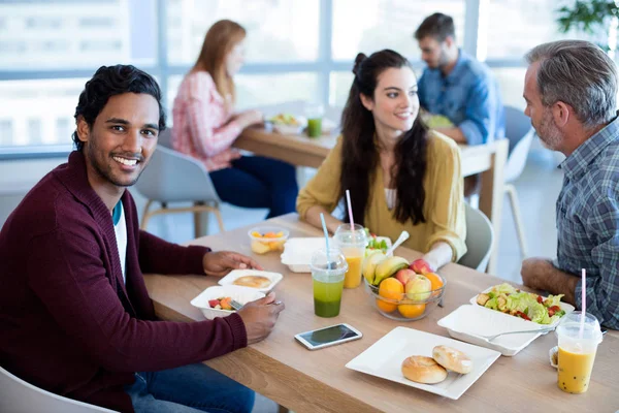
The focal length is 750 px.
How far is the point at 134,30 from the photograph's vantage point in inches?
202

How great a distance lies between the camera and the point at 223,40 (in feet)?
12.3

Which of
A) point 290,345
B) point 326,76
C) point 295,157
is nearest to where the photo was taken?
point 290,345

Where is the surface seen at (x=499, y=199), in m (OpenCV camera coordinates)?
(0.94, -0.03, 3.70)

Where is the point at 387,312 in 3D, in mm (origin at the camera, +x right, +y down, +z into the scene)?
(177, 241, 1706)

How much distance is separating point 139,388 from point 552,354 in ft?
2.97

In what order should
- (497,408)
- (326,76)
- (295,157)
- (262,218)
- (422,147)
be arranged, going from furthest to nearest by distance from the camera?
1. (326,76)
2. (262,218)
3. (295,157)
4. (422,147)
5. (497,408)

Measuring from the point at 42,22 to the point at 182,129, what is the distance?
1.90 meters

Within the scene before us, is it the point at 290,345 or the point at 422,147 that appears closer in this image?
the point at 290,345

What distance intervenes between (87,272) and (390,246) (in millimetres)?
904

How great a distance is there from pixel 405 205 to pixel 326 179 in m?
0.30

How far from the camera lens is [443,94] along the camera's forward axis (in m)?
3.98

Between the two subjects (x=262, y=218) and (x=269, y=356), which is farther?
(x=262, y=218)

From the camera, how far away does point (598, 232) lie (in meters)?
1.68

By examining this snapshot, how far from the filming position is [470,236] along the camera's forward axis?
2.36 m

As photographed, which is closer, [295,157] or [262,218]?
[295,157]

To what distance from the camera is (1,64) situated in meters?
4.93

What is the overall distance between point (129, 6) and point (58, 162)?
1177 millimetres

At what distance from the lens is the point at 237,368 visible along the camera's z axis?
161 cm

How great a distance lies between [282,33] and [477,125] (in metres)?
2.38

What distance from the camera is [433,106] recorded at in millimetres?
4039

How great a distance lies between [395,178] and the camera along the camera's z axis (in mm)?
2416

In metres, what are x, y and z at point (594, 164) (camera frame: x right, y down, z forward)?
(0.66, -0.10, 1.74)
